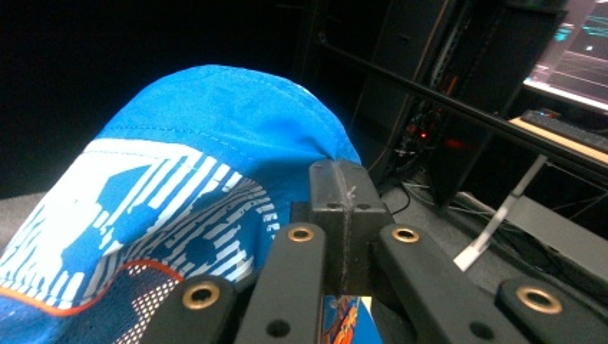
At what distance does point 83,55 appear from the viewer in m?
0.950

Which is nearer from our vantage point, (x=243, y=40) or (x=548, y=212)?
(x=243, y=40)

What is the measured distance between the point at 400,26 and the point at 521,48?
1.782 feet

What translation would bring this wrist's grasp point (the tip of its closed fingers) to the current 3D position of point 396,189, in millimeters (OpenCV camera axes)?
(586, 110, 1880)

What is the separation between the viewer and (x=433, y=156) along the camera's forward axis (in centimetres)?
194.7

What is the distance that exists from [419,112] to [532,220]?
82.9 centimetres

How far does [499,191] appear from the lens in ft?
5.747

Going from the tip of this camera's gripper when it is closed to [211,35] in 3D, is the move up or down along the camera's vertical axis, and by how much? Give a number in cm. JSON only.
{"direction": "up", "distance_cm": 50.3}

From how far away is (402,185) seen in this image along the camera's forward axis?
6.695 ft

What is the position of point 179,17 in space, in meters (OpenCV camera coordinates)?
(-0.412, -0.514, 1.035)

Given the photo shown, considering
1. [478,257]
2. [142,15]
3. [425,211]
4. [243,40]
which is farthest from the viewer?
[425,211]

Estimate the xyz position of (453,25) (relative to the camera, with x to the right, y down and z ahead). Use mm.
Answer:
(852, -831, 1753)

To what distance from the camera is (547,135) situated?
1.042 m

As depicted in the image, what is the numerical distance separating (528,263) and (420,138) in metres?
0.881

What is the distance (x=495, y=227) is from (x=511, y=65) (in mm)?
759

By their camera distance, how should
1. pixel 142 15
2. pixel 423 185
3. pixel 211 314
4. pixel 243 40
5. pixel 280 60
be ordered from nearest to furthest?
pixel 211 314 < pixel 142 15 < pixel 243 40 < pixel 280 60 < pixel 423 185

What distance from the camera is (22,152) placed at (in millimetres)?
1025

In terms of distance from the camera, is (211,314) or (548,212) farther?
(548,212)

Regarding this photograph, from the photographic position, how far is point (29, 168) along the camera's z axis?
106.6 cm

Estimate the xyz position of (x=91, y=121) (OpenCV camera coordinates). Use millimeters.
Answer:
(-743, -177, 1083)

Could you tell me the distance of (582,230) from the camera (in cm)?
130.4

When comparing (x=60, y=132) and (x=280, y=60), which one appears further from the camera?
(x=280, y=60)

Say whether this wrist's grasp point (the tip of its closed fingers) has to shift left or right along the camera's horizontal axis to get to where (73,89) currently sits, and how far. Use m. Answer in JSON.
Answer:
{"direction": "left", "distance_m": 0.747}

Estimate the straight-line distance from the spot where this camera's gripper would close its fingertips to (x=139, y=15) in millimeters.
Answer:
1114

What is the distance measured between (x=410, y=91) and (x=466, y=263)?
943mm

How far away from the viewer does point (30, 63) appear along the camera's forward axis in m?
0.892

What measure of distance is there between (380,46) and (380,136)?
1.331ft
